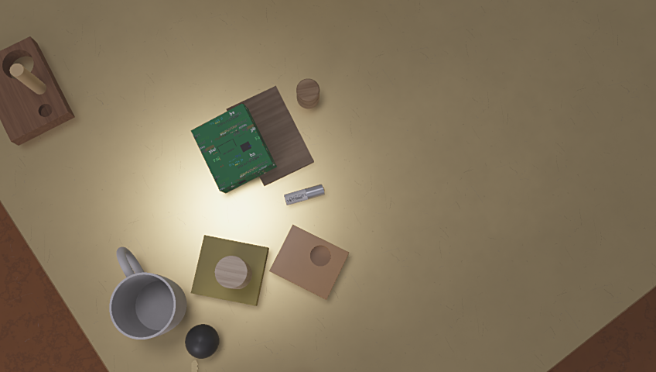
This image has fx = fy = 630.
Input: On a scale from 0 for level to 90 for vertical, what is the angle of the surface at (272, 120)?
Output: 0°
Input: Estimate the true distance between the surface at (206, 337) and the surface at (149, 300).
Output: 9 centimetres
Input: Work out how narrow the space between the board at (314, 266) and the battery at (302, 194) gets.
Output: 3 centimetres
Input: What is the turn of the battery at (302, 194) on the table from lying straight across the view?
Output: 16°
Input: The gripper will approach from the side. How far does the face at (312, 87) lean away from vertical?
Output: 90°
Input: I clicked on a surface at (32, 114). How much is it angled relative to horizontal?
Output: 0°
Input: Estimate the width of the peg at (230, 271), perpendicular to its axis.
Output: 4 centimetres
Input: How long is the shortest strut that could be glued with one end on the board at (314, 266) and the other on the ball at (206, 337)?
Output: 9 centimetres
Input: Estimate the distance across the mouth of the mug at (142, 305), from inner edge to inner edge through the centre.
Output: 7 centimetres
